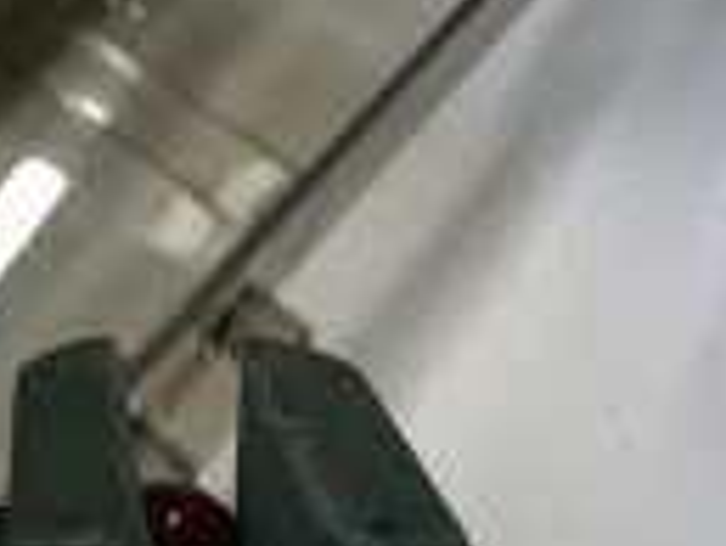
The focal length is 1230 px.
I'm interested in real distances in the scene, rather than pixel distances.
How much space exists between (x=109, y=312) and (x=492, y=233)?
73mm

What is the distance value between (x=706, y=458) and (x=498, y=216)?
0.185ft

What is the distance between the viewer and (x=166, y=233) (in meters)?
0.222

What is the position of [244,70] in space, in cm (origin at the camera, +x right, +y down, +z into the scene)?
(-2.4, -4.1, 25.0)

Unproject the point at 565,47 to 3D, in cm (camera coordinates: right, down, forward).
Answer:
(3.9, -4.6, 27.2)

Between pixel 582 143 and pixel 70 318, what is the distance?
109mm

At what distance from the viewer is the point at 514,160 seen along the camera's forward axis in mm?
251

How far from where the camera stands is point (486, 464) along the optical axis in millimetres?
209

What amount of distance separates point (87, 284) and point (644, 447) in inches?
3.85

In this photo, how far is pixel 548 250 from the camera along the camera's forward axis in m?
0.238

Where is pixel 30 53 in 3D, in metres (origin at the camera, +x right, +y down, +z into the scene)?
(-0.063, -0.042, 0.228)

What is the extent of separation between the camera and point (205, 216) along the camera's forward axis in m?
0.227

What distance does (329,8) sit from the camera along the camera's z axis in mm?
265

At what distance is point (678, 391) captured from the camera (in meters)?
0.226

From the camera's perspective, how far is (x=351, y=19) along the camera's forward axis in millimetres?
264

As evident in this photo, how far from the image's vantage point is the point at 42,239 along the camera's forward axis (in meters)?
0.216
